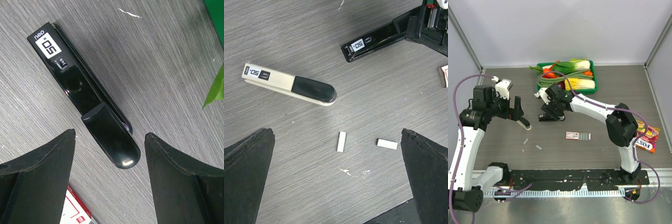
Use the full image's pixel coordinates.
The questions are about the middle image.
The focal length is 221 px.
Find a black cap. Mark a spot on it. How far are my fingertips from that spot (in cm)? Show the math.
Where the fingertips would meet: at (336, 132), depth ≈ 14.9 cm
Black cap: at (314, 90), depth ≈ 32.1 cm
Ahead = object depth − fingertip depth = 32.1 − 14.9 = 17.2 cm
Right of the fingertips ≈ -3.6 cm
Down from the fingertips ≈ -4.0 cm
Total distance = √(ahead² + right² + down²) = √(17.2² + (-3.6)² + (-4.0)²) = 18.0 cm
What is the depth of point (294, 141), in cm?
37.4
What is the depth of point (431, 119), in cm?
40.9
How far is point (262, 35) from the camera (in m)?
0.365
